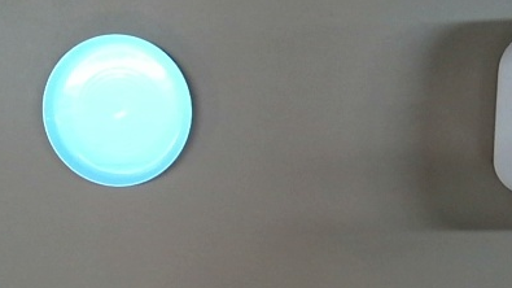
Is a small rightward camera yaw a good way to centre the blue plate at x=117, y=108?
no

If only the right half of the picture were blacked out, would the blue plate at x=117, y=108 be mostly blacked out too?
no

